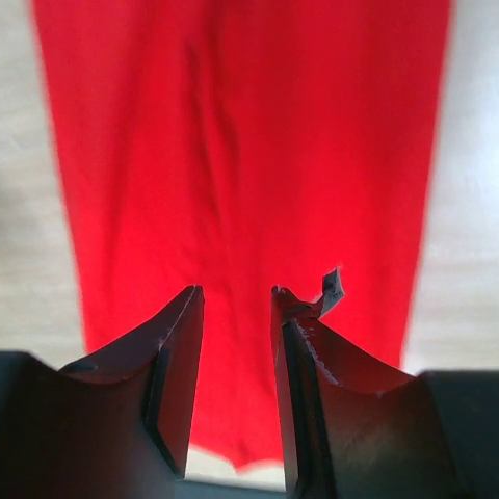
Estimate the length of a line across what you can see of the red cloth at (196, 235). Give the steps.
Real size ≈ 22.3 cm
Opposite edges: (71, 235), (422, 235)
Size in the image = 422 - 71 = 351 px
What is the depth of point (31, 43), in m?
0.23
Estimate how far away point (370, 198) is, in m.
0.21
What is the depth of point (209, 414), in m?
0.33
